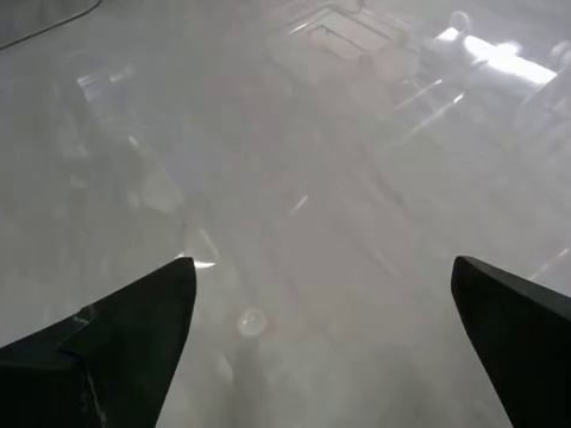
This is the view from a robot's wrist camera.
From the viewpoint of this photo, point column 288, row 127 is 0.19 m away.
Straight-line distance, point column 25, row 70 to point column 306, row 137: 0.23 m.
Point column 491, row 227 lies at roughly 0.14 m from the camera.
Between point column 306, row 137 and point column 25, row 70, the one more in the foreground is point column 306, row 137.
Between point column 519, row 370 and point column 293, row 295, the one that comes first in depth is point column 519, row 370.
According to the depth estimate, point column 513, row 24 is 0.20 m from the camera.
